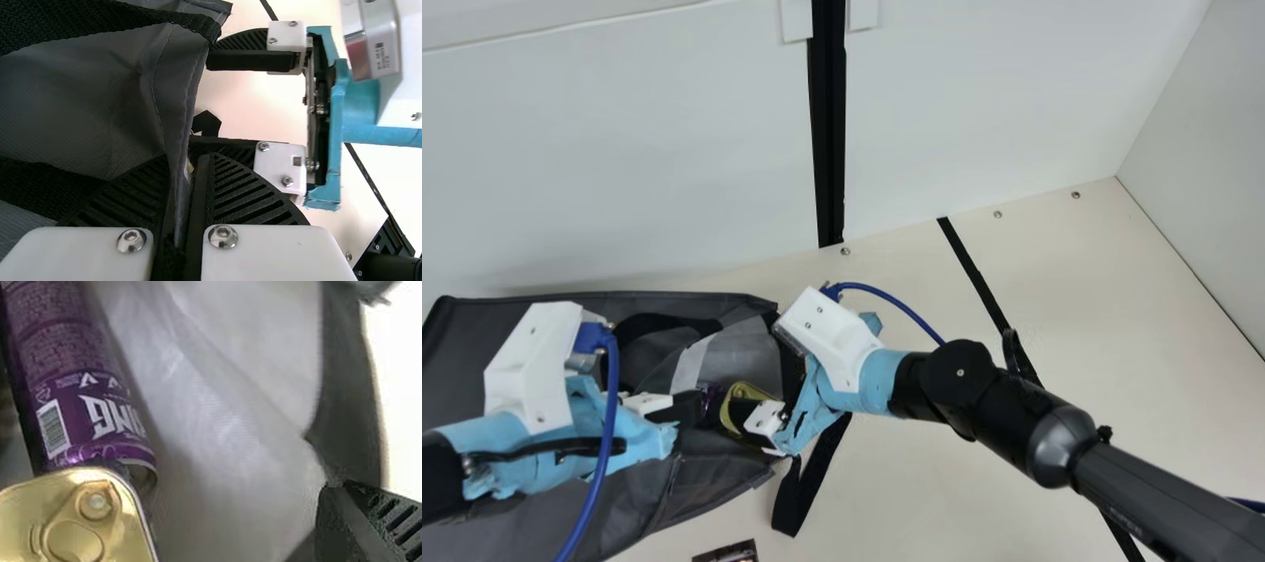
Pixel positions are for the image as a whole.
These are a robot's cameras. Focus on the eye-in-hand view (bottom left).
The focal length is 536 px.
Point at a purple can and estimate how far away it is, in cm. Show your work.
Position in the image: (57, 359)
Endpoints: (13, 388), (118, 361)
Span in pixels = sqrt((118 - 13)^2 + (388 - 361)^2) = 108 px
Actual span: about 5.3 cm
Depth = focal length * actual span / span in pixels = 536 * 5.3 / 108 = 26.3 cm
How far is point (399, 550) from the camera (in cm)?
8.9
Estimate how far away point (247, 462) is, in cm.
27.6
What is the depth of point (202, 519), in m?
0.264
